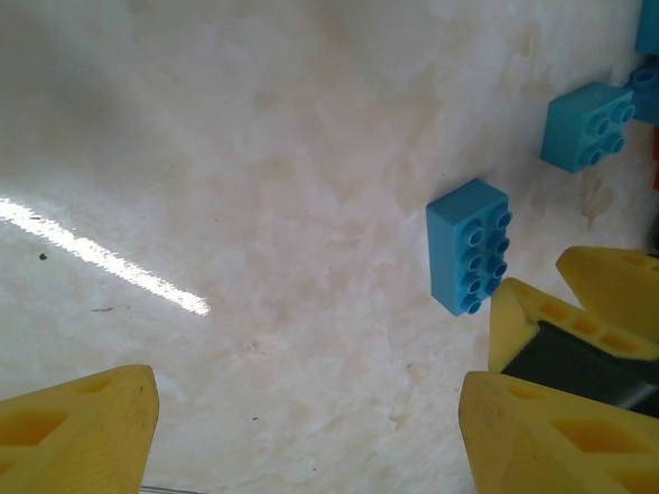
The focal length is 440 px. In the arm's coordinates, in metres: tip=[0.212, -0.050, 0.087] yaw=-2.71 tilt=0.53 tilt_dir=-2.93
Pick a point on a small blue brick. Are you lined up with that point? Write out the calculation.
Small blue brick: at (466, 222)
Where the gripper would land: (198, 222)
Gap right in the picture ≈ 0.110 m
Gap up in the picture ≈ -0.021 m
Picture right, in the arm's axes = (cos(yaw), sin(yaw)) = (cos(-2.71), sin(-2.71)) = (-0.908, -0.418)
Picture up, in the arm's axes = (-sin(yaw), cos(yaw)) = (0.418, -0.908)
Move = gap right × picture right + gap up × picture up = 0.110 × (-0.908, -0.418) + (-0.021) × (0.418, -0.908) = (-0.109, -0.027) m
Goal = tip + move = (0.212, -0.050) + (-0.109, -0.027) = (0.103, -0.077) m
Length of the move = √((-0.109)² + (-0.027)²) = 0.112 m
Lined up (within 0.02 m)? 0.112 ≥ 0.02, so no
